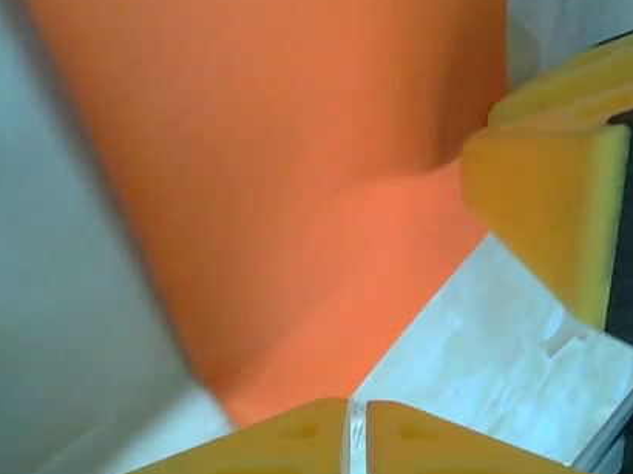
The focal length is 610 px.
> farther from camera: the surface at (x=11, y=158) than the paper at (x=274, y=108)? True or false?
False.
> farther from camera: the surface at (x=73, y=419) than the surface at (x=516, y=394)? True or false?
False.
> farther from camera: the surface at (x=53, y=437) than the surface at (x=453, y=221)? True or false?
False.
> farther from camera: the surface at (x=527, y=272) than the surface at (x=88, y=468)? True or false?
True.
> Find the real distance, not the image one, between the paper at (x=274, y=108) and the surface at (x=516, y=394).
I'd say 0.135m.
> Could you work out the distance between the surface at (x=53, y=437) and the surface at (x=453, y=221)?
They're about 0.092m apart.
